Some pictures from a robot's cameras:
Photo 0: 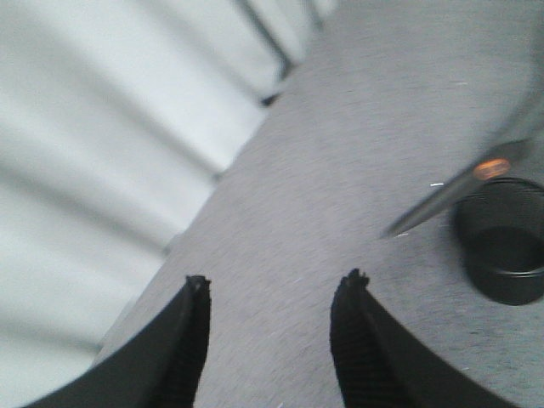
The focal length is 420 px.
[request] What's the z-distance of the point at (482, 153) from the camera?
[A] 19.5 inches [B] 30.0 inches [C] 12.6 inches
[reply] [A] 19.5 inches
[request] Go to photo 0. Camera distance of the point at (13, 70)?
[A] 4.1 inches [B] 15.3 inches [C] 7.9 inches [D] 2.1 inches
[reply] [B] 15.3 inches
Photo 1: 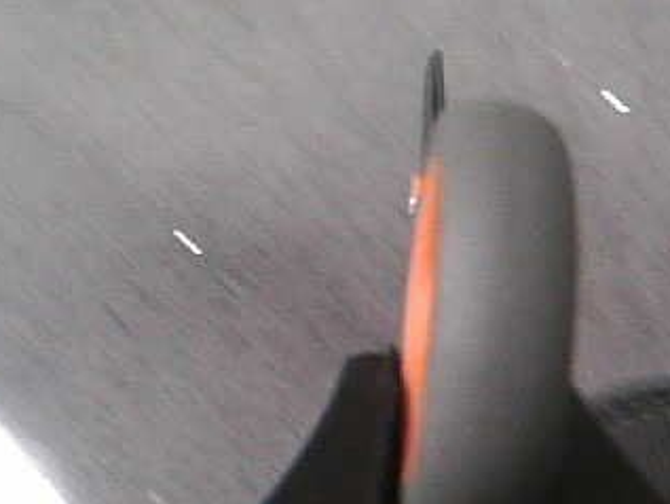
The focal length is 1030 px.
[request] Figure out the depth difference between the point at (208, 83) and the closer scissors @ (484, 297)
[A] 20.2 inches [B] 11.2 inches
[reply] [A] 20.2 inches
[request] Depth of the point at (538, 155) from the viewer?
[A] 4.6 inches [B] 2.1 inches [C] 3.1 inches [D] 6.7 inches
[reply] [C] 3.1 inches
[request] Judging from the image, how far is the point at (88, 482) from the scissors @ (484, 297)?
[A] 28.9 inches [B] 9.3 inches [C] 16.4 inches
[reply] [C] 16.4 inches
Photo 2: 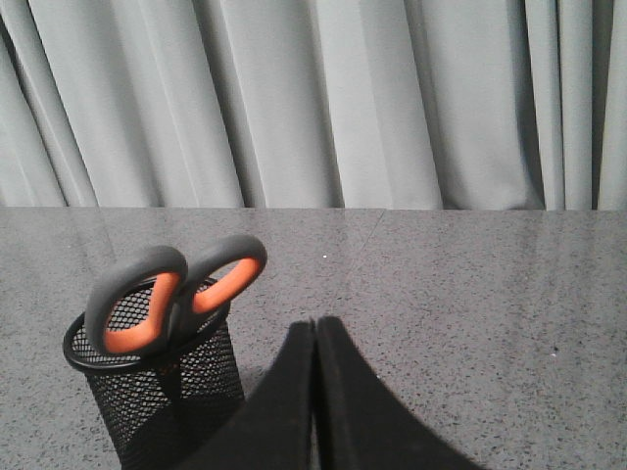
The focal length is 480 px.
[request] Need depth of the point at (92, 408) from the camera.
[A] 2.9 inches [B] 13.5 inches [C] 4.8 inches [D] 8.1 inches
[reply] [B] 13.5 inches
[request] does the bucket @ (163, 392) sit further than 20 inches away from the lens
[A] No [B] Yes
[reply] [A] No
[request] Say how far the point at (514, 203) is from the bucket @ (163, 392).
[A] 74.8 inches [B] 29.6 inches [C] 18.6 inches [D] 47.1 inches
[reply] [C] 18.6 inches
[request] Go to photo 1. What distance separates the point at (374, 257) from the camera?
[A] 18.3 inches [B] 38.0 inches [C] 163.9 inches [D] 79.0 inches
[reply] [A] 18.3 inches
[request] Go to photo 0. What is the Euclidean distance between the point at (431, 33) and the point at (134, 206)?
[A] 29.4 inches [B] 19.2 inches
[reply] [B] 19.2 inches
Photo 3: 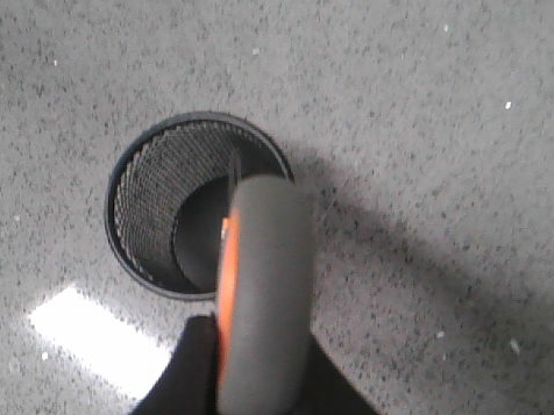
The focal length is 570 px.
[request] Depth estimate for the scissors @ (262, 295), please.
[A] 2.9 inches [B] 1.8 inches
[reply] [A] 2.9 inches
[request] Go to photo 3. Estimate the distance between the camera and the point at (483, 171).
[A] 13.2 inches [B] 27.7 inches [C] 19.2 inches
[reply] [A] 13.2 inches
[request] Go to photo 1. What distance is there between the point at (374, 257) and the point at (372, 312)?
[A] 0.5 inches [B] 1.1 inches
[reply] [B] 1.1 inches
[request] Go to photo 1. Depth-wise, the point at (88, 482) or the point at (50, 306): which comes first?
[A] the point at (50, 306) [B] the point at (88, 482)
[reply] [B] the point at (88, 482)
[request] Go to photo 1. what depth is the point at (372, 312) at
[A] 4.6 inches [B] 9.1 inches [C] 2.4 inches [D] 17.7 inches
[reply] [D] 17.7 inches
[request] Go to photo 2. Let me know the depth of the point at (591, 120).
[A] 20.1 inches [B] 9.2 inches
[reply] [A] 20.1 inches
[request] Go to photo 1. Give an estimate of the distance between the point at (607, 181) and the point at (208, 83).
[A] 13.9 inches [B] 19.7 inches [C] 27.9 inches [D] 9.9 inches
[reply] [D] 9.9 inches
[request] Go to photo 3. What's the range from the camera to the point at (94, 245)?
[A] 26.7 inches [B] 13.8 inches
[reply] [B] 13.8 inches
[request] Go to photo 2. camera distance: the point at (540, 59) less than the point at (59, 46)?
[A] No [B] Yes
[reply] [B] Yes
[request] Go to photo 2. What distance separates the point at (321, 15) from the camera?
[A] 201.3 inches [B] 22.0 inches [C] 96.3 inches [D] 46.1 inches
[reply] [B] 22.0 inches
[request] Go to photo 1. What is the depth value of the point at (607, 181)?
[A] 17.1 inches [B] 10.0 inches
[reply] [A] 17.1 inches
